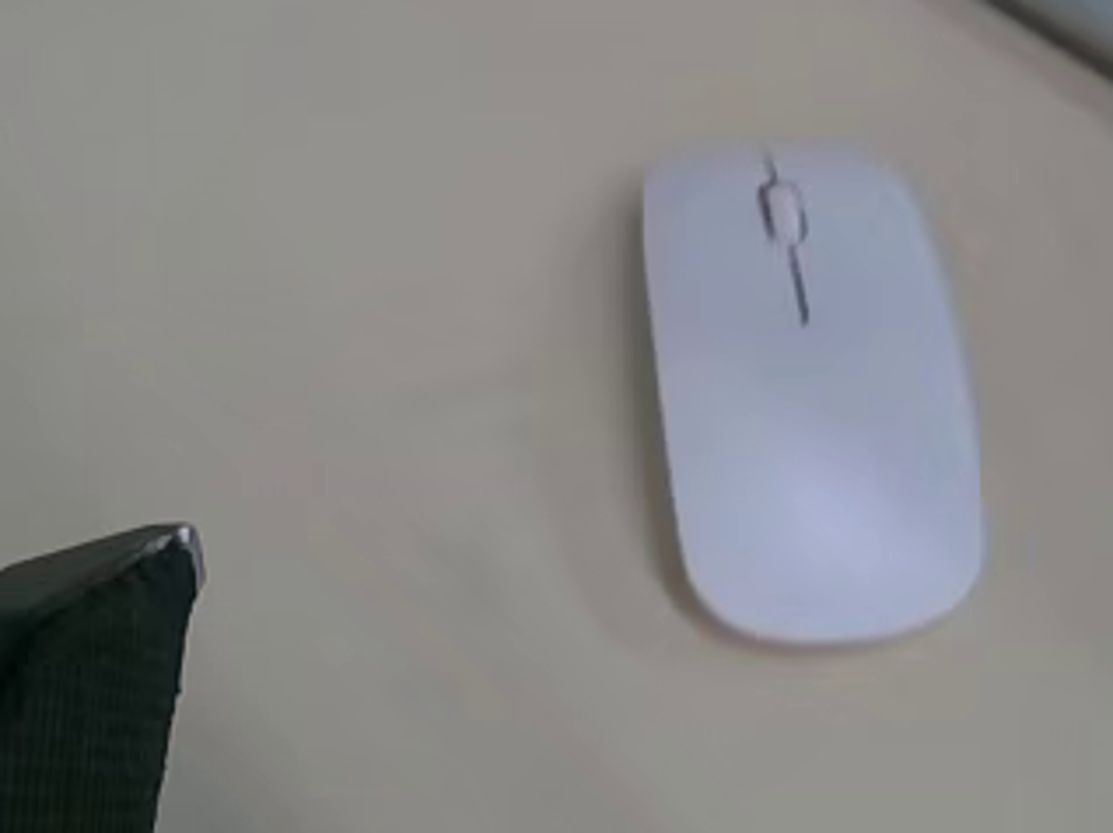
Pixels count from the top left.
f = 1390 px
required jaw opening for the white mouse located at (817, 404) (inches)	2.2
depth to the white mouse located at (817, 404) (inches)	10.1
